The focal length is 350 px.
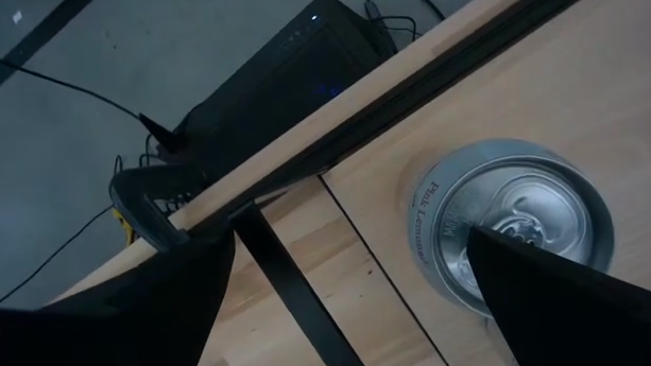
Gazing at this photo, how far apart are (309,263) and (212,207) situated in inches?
3.70

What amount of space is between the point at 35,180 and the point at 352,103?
1582 millimetres

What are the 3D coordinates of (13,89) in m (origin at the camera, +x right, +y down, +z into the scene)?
(-1.207, -0.361, 1.310)

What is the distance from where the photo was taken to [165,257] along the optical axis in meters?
0.081

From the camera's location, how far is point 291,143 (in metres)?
0.278

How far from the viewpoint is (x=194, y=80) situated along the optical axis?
3.926 ft

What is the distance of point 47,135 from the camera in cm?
130.8

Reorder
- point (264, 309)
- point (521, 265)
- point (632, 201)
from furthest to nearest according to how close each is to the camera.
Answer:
point (264, 309) → point (632, 201) → point (521, 265)

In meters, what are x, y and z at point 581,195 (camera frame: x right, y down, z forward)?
(0.080, 0.004, 0.106)

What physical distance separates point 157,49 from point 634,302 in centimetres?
140.4

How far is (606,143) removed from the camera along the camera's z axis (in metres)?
0.206

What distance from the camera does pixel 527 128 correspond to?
212 millimetres

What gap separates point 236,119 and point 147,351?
24.64 inches

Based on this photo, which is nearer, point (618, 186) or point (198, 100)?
point (618, 186)

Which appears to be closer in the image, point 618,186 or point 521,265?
point 521,265

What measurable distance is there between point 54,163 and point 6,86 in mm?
352

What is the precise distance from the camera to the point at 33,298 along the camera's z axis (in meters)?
1.387

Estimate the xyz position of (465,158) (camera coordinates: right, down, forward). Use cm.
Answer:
(4.6, -0.8, 11.4)

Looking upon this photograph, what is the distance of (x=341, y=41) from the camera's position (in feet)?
2.026

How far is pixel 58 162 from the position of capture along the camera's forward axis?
4.301ft

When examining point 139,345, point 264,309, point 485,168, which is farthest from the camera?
point 264,309

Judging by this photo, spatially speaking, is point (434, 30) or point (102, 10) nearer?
point (434, 30)

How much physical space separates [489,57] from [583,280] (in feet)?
0.612
